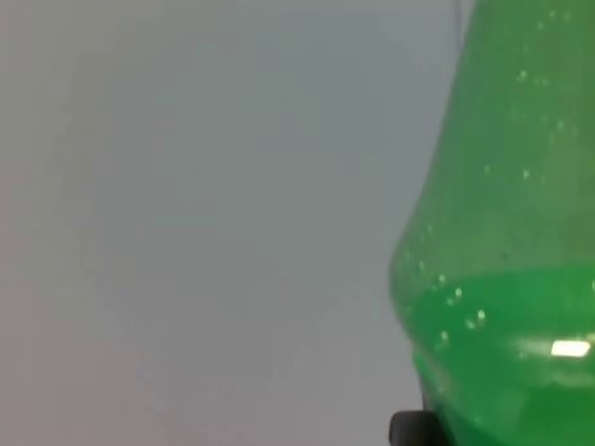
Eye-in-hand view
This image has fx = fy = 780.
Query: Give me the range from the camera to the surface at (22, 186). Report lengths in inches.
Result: 12.0 inches
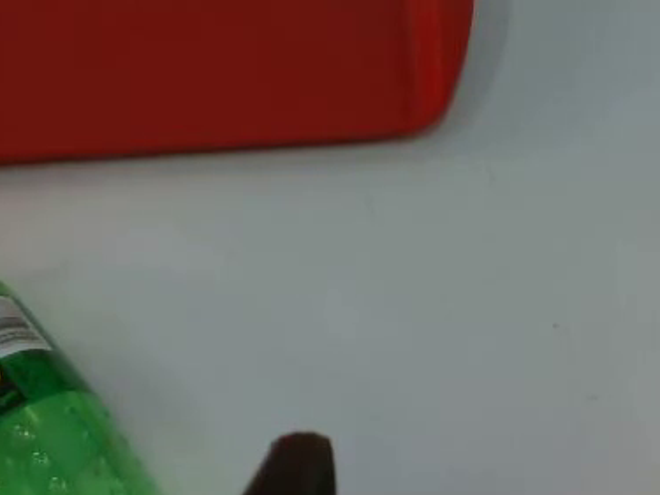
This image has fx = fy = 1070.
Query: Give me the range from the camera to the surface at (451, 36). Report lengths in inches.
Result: 21.3 inches
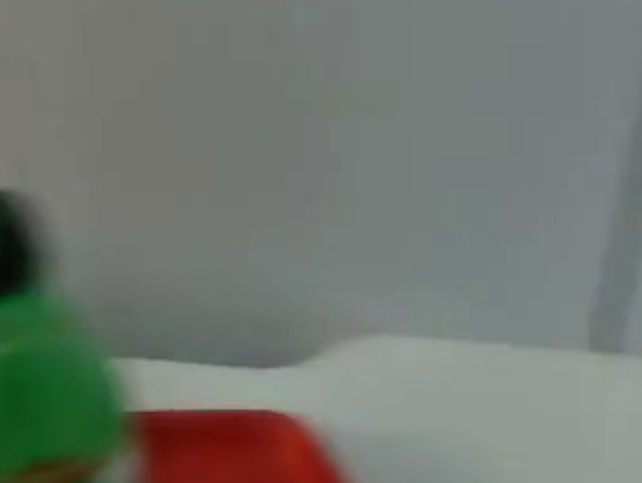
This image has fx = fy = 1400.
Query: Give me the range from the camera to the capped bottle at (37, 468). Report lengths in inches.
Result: 16.0 inches
